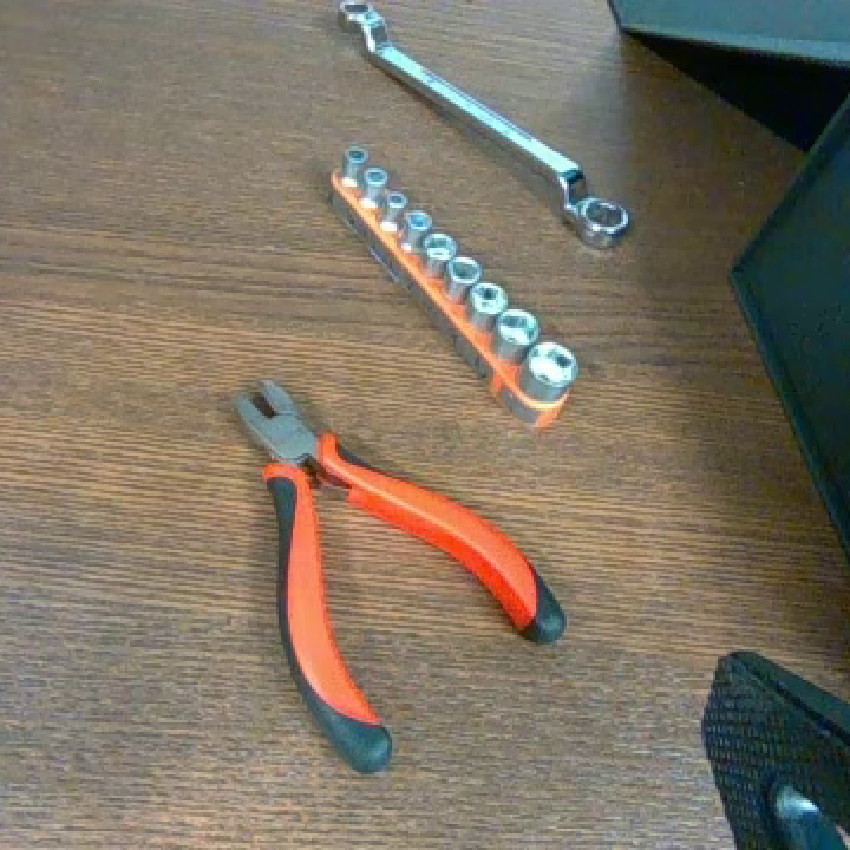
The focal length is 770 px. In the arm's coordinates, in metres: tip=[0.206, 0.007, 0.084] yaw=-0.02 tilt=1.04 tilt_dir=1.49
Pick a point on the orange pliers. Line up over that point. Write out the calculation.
Orange pliers: pixel (440, 520)
Spot straight below the gripper: (300, 804)
Error right in the picture ≈ 0.035 m
Error up in the picture ≈ 0.069 m
Picture right, in the arm's axes = (cos(yaw), sin(yaw)) = (cos(-0.02), sin(-0.02)) = (1.000, -0.020)
Picture up, in the arm's axes = (-sin(yaw), cos(yaw)) = (0.020, 1.000)
Move = error right * picture right + error up * picture up = 0.035 * (1.000, -0.020) + 0.069 * (0.020, 1.000) = (0.036, 0.068) m
Target = tip + move = (0.206, 0.007) + (0.036, 0.068) = (0.242, 0.075) m
Distance to move = sqrt(0.036^2 + 0.068^2) = 0.077 m
Lined up to begin with (within 0.02 m)? 0.077 >= 0.02, so no
